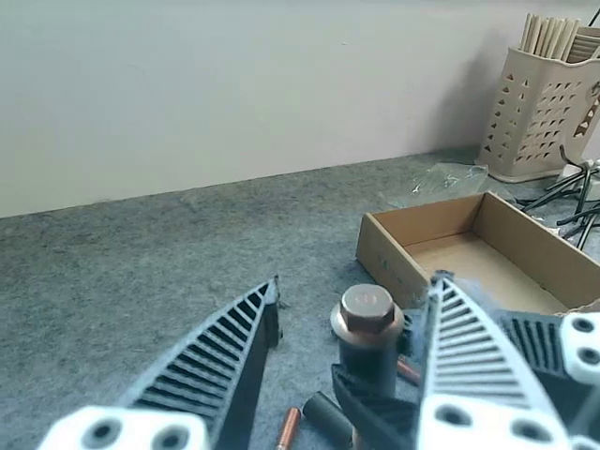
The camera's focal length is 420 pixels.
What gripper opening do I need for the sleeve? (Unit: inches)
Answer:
0.7 in.
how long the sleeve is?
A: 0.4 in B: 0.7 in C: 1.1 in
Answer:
C
